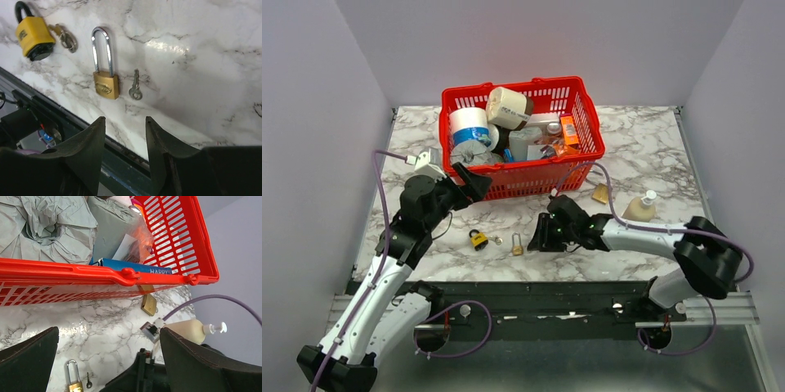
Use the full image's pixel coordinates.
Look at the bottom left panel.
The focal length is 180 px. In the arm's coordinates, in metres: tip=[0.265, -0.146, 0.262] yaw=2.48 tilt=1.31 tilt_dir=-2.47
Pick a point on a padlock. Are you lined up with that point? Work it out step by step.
Padlock: at (74, 384)
Going straight down, the gripper lands at: (23, 353)
Offset right in the image ≈ 0.105 m
Offset up in the image ≈ -0.055 m
Image right, in the arm's axes = (cos(yaw), sin(yaw)) = (cos(2.48), sin(2.48)) = (-0.789, 0.614)
Image up, in the arm's axes = (-sin(yaw), cos(yaw)) = (-0.614, -0.789)
Move = offset right * image right + offset up * image up = 0.105 * (-0.789, 0.614) + (-0.055) * (-0.614, -0.789) = (-0.049, 0.108) m
Target = tip + move = (0.265, -0.146) + (-0.049, 0.108) = (0.216, -0.038) m
Distance to move = sqrt((-0.049)^2 + 0.108^2) = 0.119 m
Lined up (within 0.02 m)? 0.119 >= 0.02, so no
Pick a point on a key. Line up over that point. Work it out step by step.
Key: at (88, 380)
Going straight down, the gripper lands at: (23, 353)
Offset right in the image ≈ 0.143 m
Offset up in the image ≈ -0.050 m
Image right, in the arm's axes = (cos(yaw), sin(yaw)) = (cos(2.48), sin(2.48)) = (-0.789, 0.614)
Image up, in the arm's axes = (-sin(yaw), cos(yaw)) = (-0.614, -0.789)
Move = offset right * image right + offset up * image up = 0.143 * (-0.789, 0.614) + (-0.050) * (-0.614, -0.789) = (-0.082, 0.127) m
Target = tip + move = (0.265, -0.146) + (-0.082, 0.127) = (0.183, -0.019) m
Distance to move = sqrt((-0.082)^2 + 0.127^2) = 0.151 m
Lined up before the move (within 0.02 m)? 0.151 >= 0.02, so no
